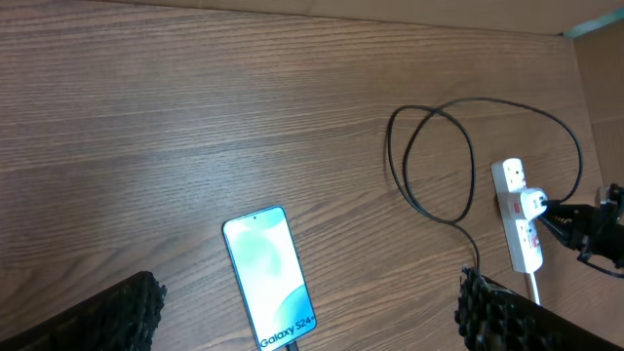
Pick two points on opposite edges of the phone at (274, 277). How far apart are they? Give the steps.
Actual span: about 7.4 cm
Edge pixels: (241, 288), (301, 269)
Span in the image = sqrt((301 - 241)^2 + (288 - 269)^2) = 63 px
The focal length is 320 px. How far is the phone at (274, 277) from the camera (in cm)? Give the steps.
Distance from the camera = focal length * actual span / span in the image = 320 * 7.4 / 63 = 37.6 cm
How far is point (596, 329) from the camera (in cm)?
68.7
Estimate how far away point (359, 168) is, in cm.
45.1
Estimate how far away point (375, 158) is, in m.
0.467
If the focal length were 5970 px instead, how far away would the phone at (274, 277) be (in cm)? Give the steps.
Distance from the camera = focal length * actual span / span in the image = 5970 * 7.4 / 63 = 701.2 cm
